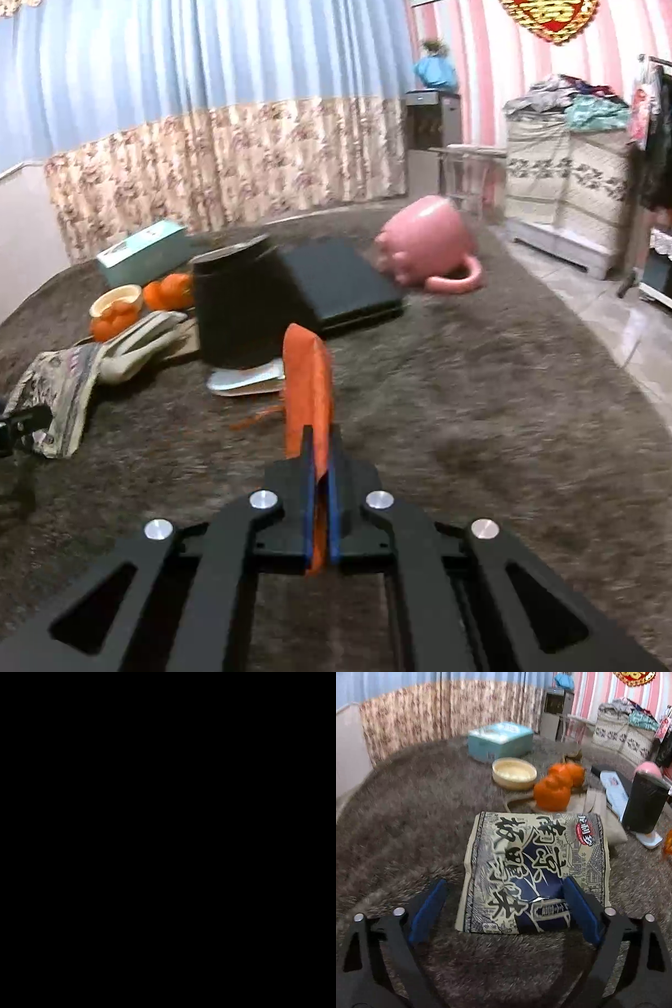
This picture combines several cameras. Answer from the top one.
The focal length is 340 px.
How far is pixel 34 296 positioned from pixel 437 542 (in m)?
0.611

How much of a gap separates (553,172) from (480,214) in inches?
33.53

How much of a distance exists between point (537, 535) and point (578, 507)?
1.10 inches

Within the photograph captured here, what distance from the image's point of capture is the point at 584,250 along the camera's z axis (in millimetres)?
1462

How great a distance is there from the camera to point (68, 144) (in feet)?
4.647

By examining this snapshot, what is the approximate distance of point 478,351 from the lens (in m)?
0.221

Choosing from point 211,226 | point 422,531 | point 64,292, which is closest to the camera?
point 422,531

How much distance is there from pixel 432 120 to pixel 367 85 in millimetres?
600

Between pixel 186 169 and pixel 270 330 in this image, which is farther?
pixel 186 169

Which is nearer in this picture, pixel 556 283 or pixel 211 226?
pixel 556 283

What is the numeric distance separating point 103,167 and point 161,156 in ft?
1.333

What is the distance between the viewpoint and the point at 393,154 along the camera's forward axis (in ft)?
8.622

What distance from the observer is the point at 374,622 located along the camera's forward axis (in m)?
0.093

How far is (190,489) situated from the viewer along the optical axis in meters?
0.146

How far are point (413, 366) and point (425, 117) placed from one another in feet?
9.132

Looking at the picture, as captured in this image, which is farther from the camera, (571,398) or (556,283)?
(556,283)

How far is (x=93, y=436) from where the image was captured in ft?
0.571

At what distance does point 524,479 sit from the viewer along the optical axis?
135 millimetres

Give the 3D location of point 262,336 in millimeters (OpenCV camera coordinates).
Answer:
(-46, 0, 212)

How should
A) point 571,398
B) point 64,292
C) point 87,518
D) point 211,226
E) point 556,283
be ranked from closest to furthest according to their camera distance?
point 87,518 < point 571,398 < point 64,292 < point 556,283 < point 211,226

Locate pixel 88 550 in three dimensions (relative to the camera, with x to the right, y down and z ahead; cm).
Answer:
(-12.2, 10.6, 10.9)

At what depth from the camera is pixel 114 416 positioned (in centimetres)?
19.0

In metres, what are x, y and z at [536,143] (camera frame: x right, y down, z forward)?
(1.141, -1.087, 1.445)
